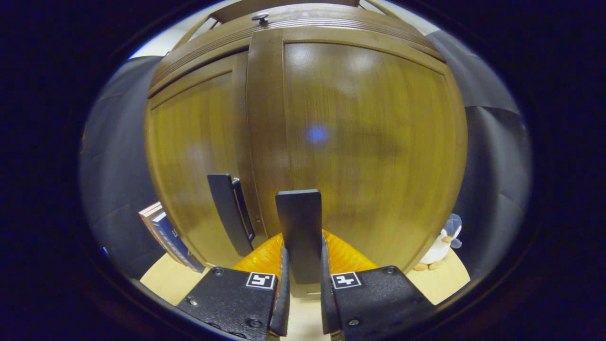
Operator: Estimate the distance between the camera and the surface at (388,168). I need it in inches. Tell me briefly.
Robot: Somewhere near 5.5 in.
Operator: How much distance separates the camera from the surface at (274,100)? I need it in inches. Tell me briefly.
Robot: Roughly 5.0 in.
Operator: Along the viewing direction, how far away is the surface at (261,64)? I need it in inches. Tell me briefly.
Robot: I'd estimate 4.4 in.
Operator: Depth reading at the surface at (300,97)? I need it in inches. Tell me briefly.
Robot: Its depth is about 4.9 in.
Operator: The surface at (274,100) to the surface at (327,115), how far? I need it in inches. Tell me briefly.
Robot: About 2.1 in apart.
